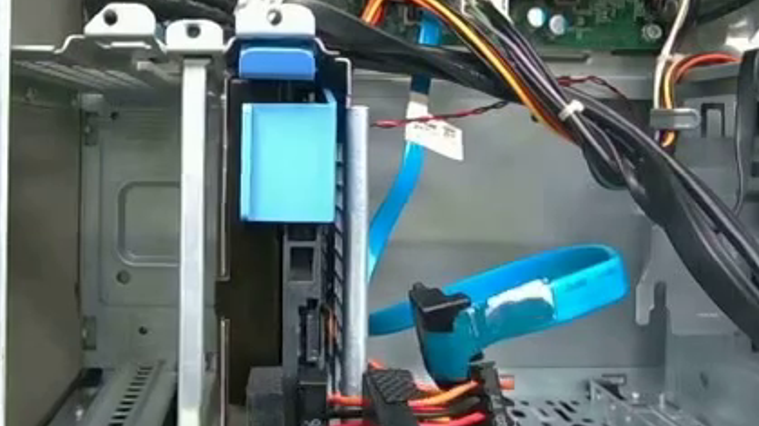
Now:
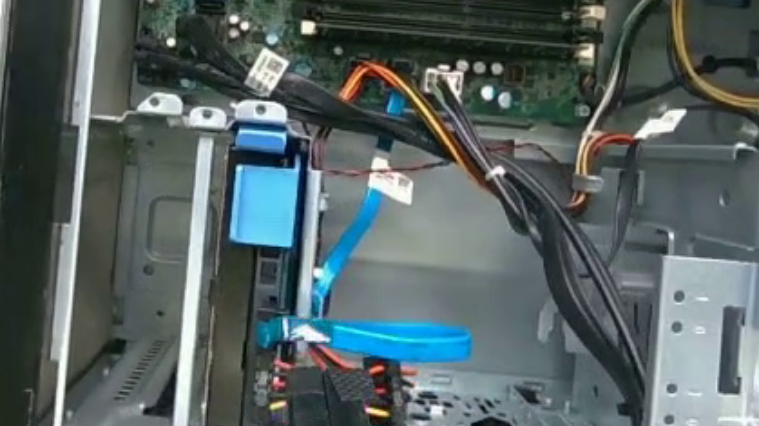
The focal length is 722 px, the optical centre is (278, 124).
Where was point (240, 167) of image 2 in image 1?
[247, 108]
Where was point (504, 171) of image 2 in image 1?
[582, 106]
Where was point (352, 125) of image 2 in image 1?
[379, 62]
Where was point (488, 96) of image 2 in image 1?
[536, 22]
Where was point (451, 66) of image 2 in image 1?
out of view
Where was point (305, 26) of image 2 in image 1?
out of view
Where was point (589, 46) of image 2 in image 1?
out of view
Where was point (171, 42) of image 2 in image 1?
out of view
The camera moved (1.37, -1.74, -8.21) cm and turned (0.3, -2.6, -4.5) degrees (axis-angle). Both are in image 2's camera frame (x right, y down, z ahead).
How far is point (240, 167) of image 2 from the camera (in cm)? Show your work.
Same point in image 1: (247, 108)
Lens distortion: small
With the camera's turn undone = (247, 108) rotated by (-0.3, 2.6, 4.5) degrees = (281, 111)
Shift in y = 111 - 167 = -56 px
Pixels from centre = 111 - 124 = -13 px
Depth = (focal length × move down - pixels from centre × move ahead) / shift = (722 × (-1.74) - (-13) × (-8.21)) / (-56) = (-1256.28 - 106.73) / (-56) = -1363.01 / (-56) = 24.3 cm
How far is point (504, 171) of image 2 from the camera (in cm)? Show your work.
Same point in image 1: (582, 106)
Lens distortion: small
With the camera's turn undone = (582, 106) rotated by (-0.3, 2.6, 4.5) degrees = (622, 135)
Shift in x = 622 - 504 = 118 px
Pixels from centre = 622 - 278 = 344 px
Depth = (focal length × move right - pixels from centre × move ahead) / shift = (722 × 1.37 - 344 × (-8.21)) / 118 = (989.14 - (-2824.24)) / 118 = 3813.38 / 118 = 32.3 cm
